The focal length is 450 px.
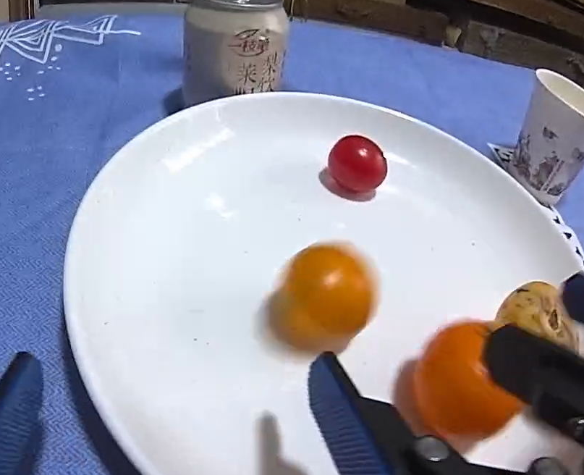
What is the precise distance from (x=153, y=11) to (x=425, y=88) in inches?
37.67

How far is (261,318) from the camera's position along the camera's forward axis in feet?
0.595

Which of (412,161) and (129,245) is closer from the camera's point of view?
(129,245)

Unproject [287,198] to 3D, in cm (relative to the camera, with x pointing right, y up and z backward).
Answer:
(-0.2, 2.1, -23.8)

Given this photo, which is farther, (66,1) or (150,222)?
(66,1)

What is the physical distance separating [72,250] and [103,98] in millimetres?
182

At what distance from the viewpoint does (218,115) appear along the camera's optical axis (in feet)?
0.778

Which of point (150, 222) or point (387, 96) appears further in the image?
point (387, 96)

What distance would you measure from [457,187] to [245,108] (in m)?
0.137

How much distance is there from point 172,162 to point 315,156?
0.300 ft

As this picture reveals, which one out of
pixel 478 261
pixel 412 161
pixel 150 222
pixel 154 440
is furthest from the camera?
pixel 412 161

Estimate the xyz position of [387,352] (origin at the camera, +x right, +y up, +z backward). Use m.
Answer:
(0.042, -0.048, -0.184)

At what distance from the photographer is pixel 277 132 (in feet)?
0.846

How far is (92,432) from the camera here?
13.7 cm

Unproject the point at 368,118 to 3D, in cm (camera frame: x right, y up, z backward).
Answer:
(5.1, 7.4, -27.4)

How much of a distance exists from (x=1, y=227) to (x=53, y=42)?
0.763 feet

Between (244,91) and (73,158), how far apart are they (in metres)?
0.109

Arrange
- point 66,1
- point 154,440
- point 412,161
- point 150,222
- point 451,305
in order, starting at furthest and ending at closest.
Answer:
point 66,1
point 412,161
point 451,305
point 150,222
point 154,440

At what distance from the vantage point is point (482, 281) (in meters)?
0.228

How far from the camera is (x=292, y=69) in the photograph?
358mm

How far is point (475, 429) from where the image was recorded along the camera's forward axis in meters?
0.139

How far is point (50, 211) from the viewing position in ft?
0.670

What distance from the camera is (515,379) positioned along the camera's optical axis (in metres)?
0.106
